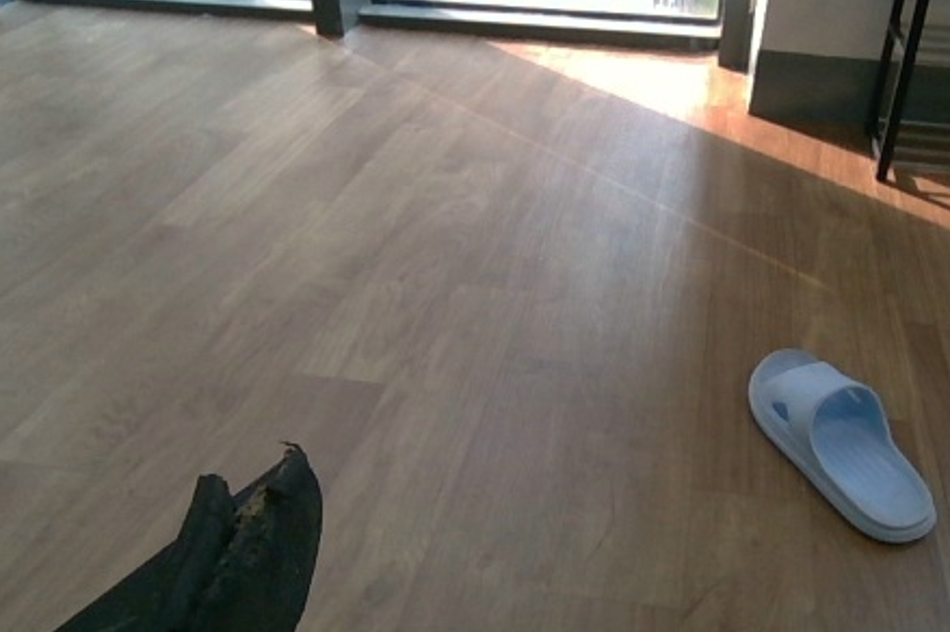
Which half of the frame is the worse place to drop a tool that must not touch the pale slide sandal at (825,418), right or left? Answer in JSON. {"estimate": "right"}
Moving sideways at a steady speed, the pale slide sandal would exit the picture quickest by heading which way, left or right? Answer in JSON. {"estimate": "right"}
